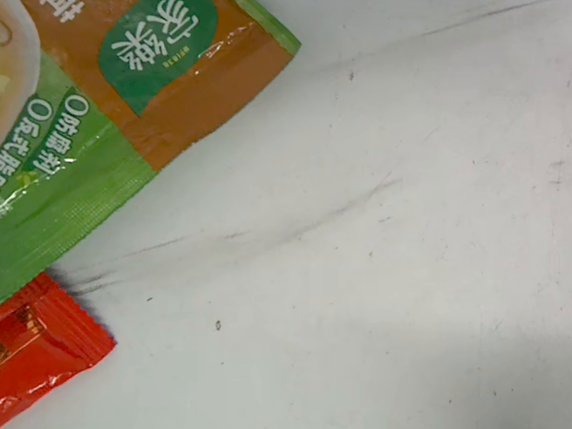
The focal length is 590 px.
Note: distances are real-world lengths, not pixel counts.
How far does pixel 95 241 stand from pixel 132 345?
0.036 m

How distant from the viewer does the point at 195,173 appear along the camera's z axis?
235 mm

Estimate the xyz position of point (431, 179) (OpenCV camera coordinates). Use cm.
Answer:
(5.8, -1.3, 23.3)

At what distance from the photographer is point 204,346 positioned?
0.236 meters

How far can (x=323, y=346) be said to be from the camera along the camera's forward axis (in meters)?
0.235

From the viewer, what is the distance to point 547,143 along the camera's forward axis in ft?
0.762

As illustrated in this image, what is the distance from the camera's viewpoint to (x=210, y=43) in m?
0.220

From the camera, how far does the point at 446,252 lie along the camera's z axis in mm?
234

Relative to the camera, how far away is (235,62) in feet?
0.722

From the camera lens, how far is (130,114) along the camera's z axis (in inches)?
8.57

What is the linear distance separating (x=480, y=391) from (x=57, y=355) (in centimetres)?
14.7

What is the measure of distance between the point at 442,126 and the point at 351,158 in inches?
1.51

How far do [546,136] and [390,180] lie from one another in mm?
70

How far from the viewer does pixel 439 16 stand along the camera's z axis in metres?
0.232

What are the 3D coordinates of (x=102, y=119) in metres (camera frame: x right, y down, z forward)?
(-0.053, -0.029, 0.218)

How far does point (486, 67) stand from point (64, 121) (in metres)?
0.148

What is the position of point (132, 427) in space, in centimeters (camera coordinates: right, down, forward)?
(-4.6, 6.7, 23.6)

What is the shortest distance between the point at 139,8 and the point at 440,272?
137mm
